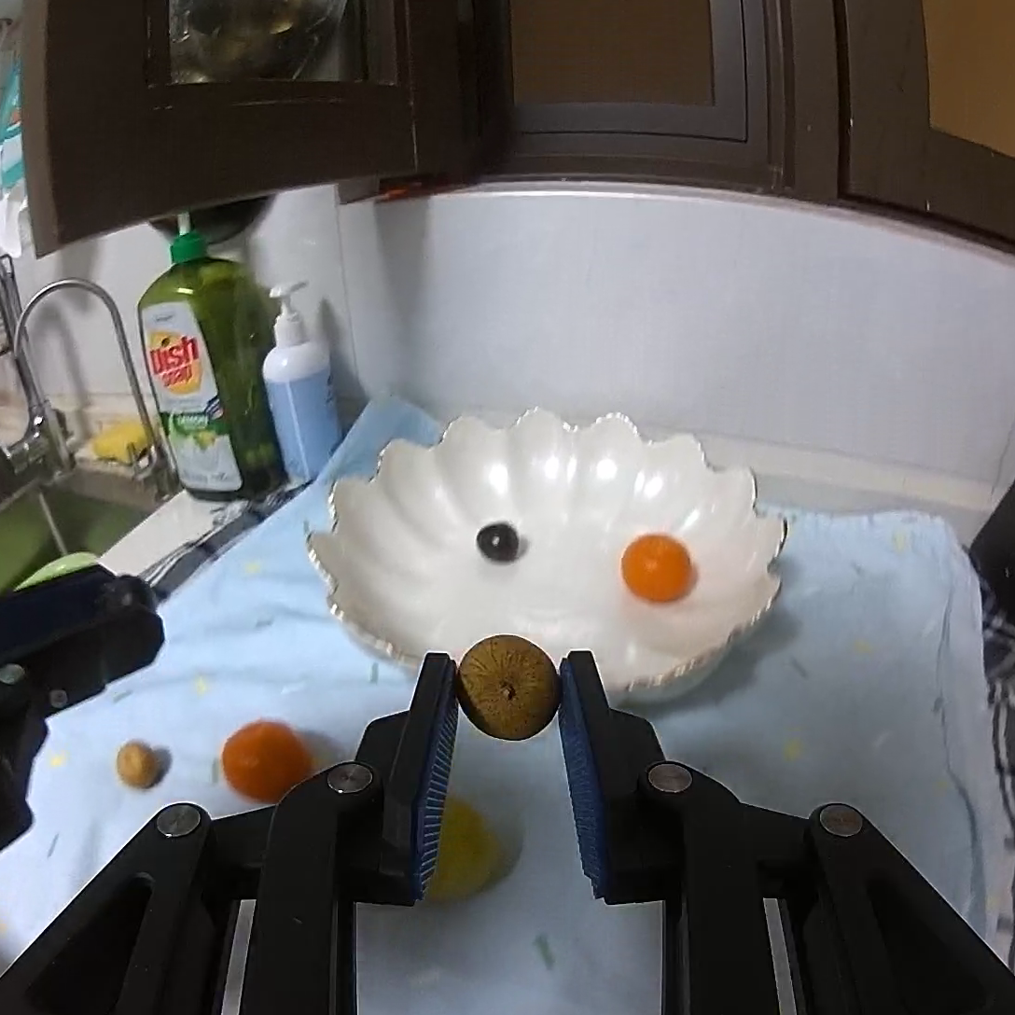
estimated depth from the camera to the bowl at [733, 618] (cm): 28
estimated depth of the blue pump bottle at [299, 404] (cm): 46
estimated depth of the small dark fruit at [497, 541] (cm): 39
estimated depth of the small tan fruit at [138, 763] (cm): 24
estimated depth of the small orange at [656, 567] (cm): 34
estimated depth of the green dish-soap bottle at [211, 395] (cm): 44
